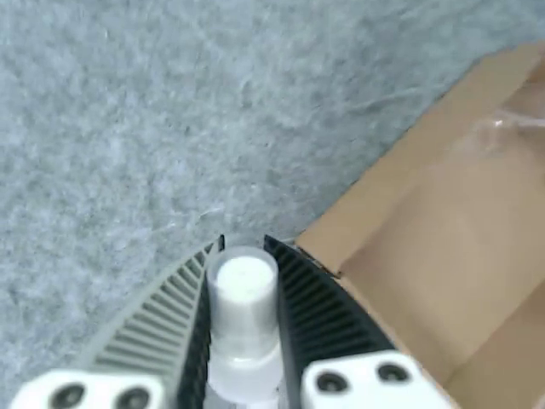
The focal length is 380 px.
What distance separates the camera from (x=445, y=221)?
237 mm

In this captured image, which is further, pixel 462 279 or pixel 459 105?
pixel 462 279

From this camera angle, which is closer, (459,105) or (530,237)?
(459,105)

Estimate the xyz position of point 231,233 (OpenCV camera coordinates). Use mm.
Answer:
(-22, 14, 206)

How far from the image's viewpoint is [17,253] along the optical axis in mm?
183

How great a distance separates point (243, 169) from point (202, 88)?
0.149 ft

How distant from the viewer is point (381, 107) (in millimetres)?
217

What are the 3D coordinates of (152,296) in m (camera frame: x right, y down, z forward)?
(-0.032, 0.024, 0.103)

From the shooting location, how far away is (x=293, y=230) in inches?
8.46

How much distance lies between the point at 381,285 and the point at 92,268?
0.532 feet

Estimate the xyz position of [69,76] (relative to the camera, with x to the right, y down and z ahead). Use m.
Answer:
(-0.093, -0.060, 0.178)

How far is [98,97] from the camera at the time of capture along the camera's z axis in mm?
182

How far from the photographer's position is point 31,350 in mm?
191

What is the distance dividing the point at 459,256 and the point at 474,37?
0.432ft

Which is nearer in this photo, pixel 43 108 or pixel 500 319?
pixel 43 108

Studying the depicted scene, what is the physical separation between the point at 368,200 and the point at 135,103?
0.12 meters

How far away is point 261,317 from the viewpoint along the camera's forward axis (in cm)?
11.2

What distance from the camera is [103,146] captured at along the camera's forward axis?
0.19 m

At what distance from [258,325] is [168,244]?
0.10m

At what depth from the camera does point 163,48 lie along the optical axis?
0.19 m

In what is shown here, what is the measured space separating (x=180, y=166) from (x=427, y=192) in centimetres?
14.4
